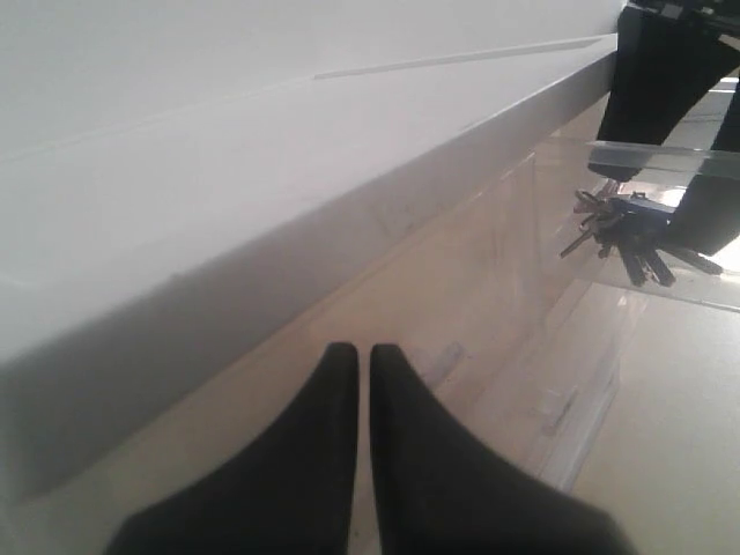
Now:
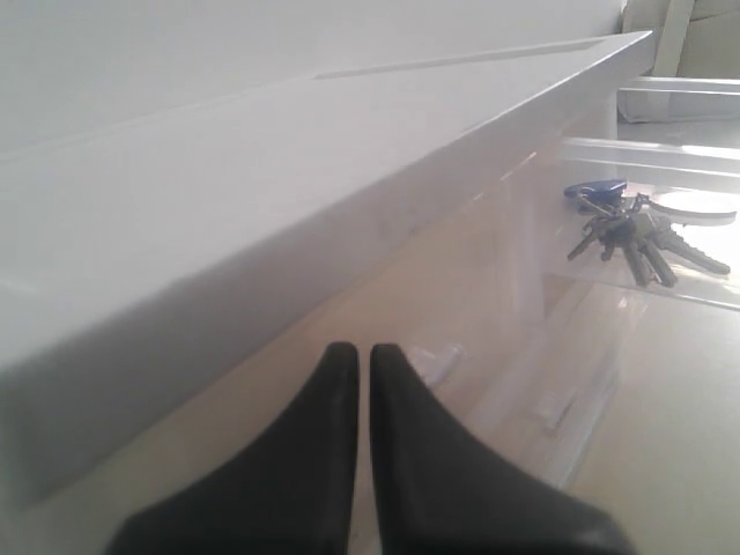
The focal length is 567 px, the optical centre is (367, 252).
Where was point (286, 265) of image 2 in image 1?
[283, 261]
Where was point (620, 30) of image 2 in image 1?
[617, 30]
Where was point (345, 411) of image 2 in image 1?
on the gripper
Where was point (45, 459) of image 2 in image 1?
[43, 453]
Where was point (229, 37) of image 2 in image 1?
[227, 39]
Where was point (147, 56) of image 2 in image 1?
[145, 58]
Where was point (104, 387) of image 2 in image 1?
[102, 382]
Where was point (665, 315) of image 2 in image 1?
[664, 314]
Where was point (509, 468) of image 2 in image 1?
on the gripper
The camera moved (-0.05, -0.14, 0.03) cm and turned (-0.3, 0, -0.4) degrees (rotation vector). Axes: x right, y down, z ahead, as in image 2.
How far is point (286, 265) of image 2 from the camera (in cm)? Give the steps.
Match in image 1: (283, 261)
Lens distortion: small
Corrected for the turn = (283, 261) rotated by (0.3, 0, 0.4) degrees = (283, 257)
Parallax in y = 257 - 265 = -8 px, too small to triangulate
Depth ≈ 10.6 cm
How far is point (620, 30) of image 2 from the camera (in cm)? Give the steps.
Match in image 1: (617, 30)
Lens distortion: small
Corrected for the turn = (617, 30) rotated by (0.3, 0, 0.4) degrees = (619, 28)
Parallax in y = 28 - 30 = -2 px, too small to triangulate
Depth ≈ 107.1 cm
